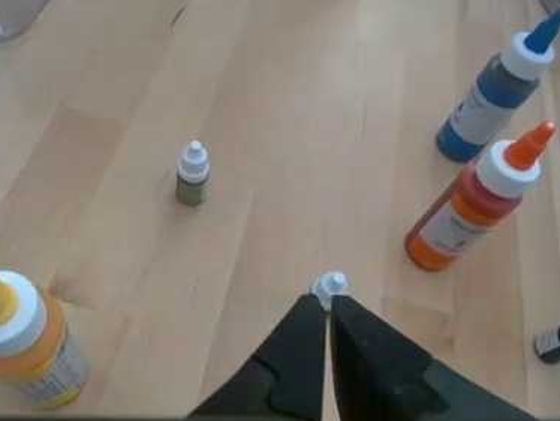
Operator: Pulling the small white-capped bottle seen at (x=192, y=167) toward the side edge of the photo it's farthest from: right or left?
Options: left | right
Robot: right
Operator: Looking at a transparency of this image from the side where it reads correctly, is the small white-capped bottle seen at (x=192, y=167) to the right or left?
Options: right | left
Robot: left
